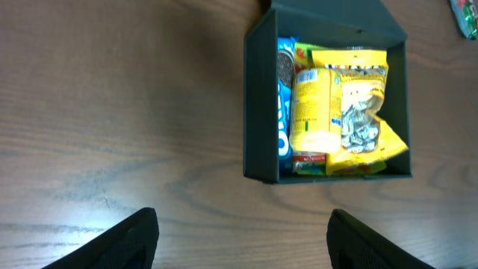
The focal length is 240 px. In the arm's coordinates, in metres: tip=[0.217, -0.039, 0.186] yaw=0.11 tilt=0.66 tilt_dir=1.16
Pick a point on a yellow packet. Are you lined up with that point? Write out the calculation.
Yellow packet: pixel (370, 143)
Going straight down, the gripper lands at: (177, 180)
Offset right in the image ≈ 0.228 m
Offset up in the image ≈ 0.046 m
Image right, in the arm's axes = (cos(yaw), sin(yaw)) = (cos(0.11), sin(0.11)) = (0.994, 0.110)
Image up, in the arm's axes = (-sin(yaw), cos(yaw)) = (-0.110, 0.994)
Move = offset right · image right + offset up · image up = 0.228 · (0.994, 0.110) + 0.046 · (-0.110, 0.994) = (0.222, 0.071) m
Goal = tip + move = (0.217, -0.039) + (0.222, 0.071) = (0.439, 0.032) m
Distance to move = √(0.222² + 0.071²) = 0.233 m
Lined up (within 0.02 m)? 0.233 ≥ 0.02, so no
